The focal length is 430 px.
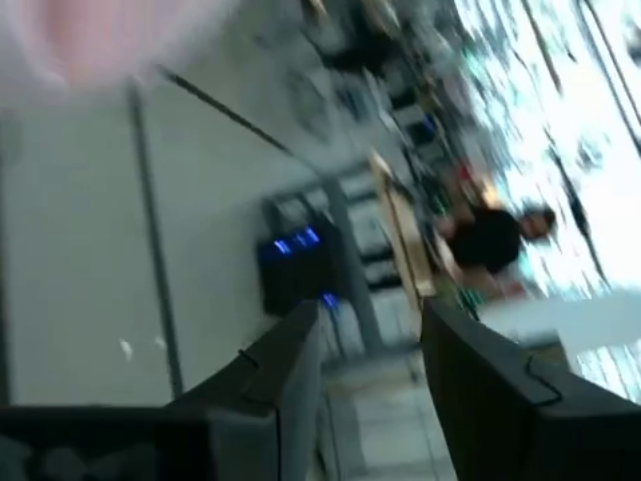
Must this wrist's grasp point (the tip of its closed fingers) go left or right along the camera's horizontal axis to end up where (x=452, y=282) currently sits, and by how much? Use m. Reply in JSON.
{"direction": "right", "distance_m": 0.754}

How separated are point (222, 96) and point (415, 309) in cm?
183.4

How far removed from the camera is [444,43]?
3.65 meters

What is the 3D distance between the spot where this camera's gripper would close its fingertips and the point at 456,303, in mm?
2533

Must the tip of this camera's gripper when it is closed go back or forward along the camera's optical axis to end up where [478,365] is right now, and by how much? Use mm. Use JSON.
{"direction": "back", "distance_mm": 37}

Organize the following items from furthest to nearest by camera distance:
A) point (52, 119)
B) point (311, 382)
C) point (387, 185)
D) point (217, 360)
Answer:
1. point (387, 185)
2. point (217, 360)
3. point (52, 119)
4. point (311, 382)

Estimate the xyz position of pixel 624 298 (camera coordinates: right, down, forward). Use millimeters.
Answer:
(2179, 416, 3027)

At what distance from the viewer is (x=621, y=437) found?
4.2 centimetres

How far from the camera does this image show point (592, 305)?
3.11m

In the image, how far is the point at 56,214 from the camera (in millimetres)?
1516

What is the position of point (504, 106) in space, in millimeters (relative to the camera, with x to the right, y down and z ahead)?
(1483, -1081, 3447)

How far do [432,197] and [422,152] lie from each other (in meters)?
0.43

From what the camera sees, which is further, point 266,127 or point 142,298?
point 266,127

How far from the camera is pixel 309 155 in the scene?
13.068 ft

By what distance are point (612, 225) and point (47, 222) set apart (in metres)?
3.47

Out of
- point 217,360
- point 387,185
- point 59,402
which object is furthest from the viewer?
point 387,185

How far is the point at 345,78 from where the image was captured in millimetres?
3959

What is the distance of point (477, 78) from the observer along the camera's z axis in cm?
353.9

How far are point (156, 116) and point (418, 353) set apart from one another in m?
1.96

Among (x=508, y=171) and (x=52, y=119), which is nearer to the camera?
(x=52, y=119)

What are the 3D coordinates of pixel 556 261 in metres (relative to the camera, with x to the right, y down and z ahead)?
(1.786, 0.157, 3.219)

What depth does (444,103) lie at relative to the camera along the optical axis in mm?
3639

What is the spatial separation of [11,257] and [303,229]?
4.980 ft

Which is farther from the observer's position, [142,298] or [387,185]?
[387,185]

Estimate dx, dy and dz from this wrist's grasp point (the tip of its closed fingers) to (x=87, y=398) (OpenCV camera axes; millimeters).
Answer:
(-764, 492, 1286)

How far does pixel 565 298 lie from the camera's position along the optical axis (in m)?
3.18

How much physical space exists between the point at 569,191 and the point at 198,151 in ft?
8.88
